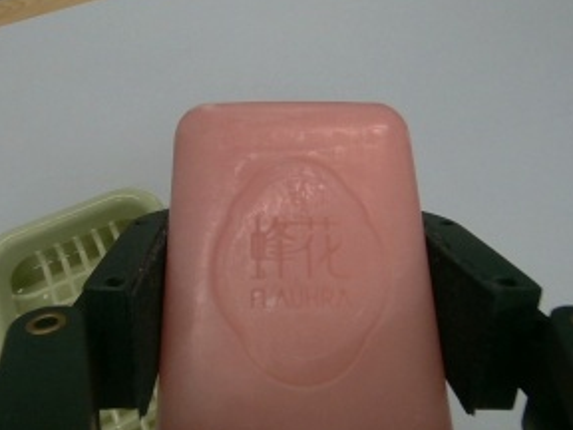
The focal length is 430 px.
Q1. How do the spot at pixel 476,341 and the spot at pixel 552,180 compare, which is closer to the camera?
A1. The spot at pixel 476,341.

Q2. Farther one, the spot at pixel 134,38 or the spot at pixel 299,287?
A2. The spot at pixel 134,38.

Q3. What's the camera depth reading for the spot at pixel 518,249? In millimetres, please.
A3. 238 mm.

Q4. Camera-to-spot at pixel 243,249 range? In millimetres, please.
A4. 79 mm.

